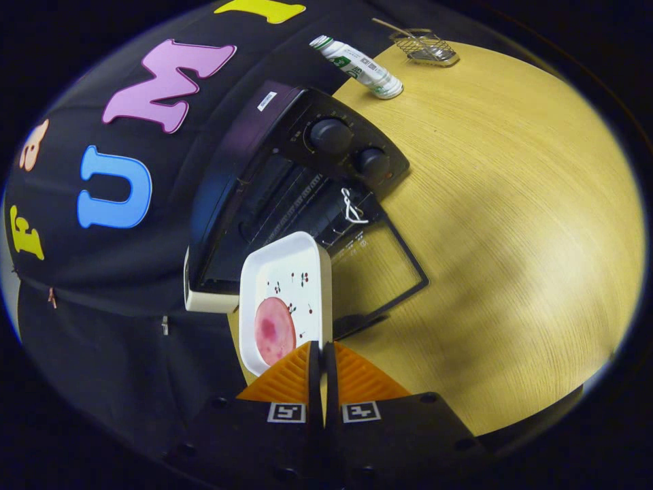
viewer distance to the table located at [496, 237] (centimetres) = 19
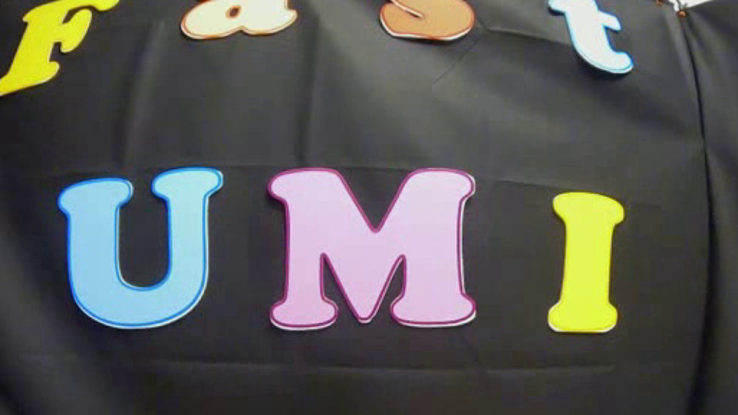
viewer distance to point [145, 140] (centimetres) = 85
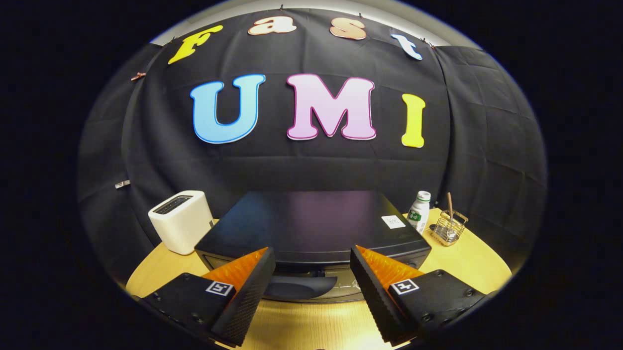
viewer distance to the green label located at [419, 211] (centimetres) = 34
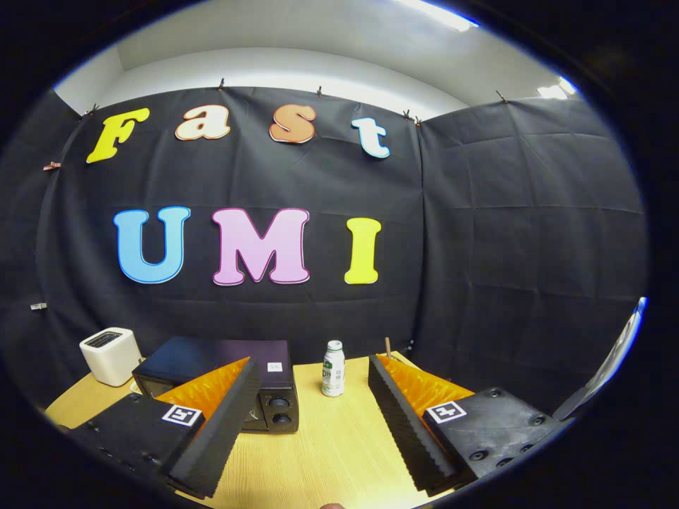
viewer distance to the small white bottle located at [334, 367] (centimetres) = 54
